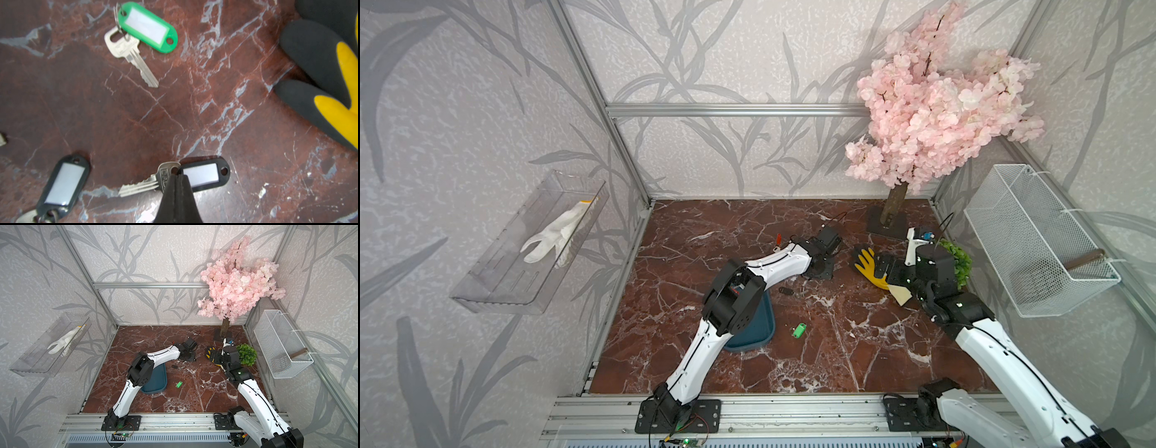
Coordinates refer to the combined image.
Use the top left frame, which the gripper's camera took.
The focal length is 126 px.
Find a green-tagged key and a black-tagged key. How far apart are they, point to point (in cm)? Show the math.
Green-tagged key: at (147, 26), depth: about 9.8 cm
Black-tagged key: at (204, 175), depth: about 10.8 cm
Offset across the image: about 12.2 cm
Depth offset = 10.8 - 9.8 = 1.0 cm
Total distance = sqrt(offset across the image^2 + depth offset^2) = sqrt(12.2^2 + 1.0^2) = 12.2 cm
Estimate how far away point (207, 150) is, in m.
0.110
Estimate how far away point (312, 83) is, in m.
0.119
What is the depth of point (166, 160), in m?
0.106
